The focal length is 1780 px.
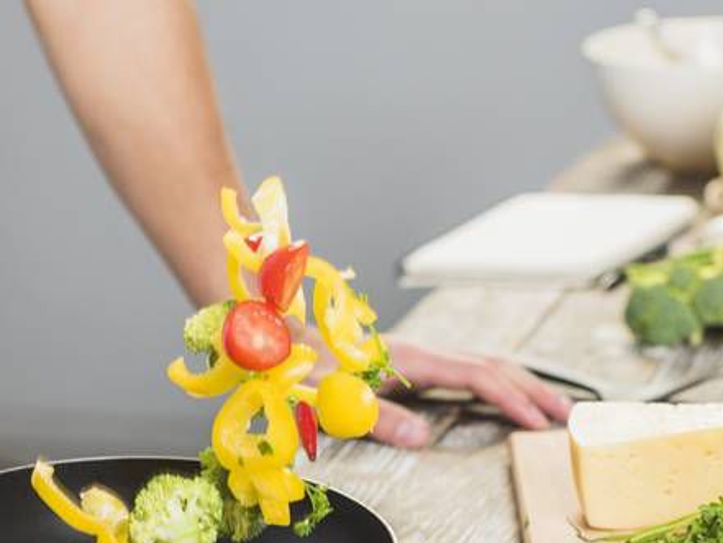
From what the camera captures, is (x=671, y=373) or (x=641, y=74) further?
(x=641, y=74)

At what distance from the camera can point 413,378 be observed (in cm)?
151

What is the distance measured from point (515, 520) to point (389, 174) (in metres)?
2.41

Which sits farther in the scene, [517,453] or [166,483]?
[517,453]

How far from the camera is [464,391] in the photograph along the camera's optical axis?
1.54 meters

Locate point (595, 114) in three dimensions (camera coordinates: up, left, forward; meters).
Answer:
(0.31, -0.46, 3.52)

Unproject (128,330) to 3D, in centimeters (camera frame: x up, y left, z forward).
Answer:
(-13, 52, 393)

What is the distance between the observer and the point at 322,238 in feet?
12.2

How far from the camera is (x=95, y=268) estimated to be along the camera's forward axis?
3916 mm

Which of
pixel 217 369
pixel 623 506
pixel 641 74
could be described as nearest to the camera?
pixel 217 369

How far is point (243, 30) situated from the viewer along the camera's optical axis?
369cm

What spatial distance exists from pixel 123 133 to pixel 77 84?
55mm

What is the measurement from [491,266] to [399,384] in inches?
17.0

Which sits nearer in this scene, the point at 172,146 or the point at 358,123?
the point at 172,146

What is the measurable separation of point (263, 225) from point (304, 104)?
272cm

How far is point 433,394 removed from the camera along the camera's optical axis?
5.08ft

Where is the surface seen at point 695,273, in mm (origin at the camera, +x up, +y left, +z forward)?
(-2, -320, 1727)

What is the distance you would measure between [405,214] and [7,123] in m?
0.93

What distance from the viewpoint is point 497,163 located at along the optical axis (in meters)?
3.59

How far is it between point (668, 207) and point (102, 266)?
2049mm

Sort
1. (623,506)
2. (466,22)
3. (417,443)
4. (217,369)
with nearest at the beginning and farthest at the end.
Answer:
(217,369) < (623,506) < (417,443) < (466,22)

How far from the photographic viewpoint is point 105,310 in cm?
394

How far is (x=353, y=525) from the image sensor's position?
41.8 inches
